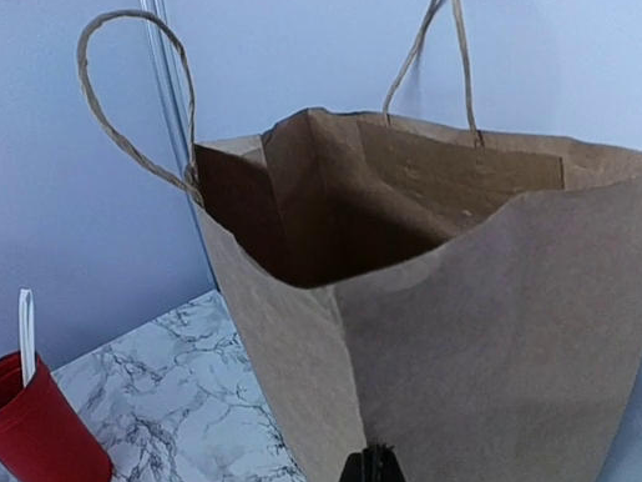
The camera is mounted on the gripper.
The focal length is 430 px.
Does a rightward nudge carry the red holder located at (34, 435) away from the centre or toward the centre of the image?
toward the centre
Suppose a robot drags the brown paper bag located at (439, 289) a little to the right. Relative to the image, is that toward the centre or away from the centre?
away from the centre
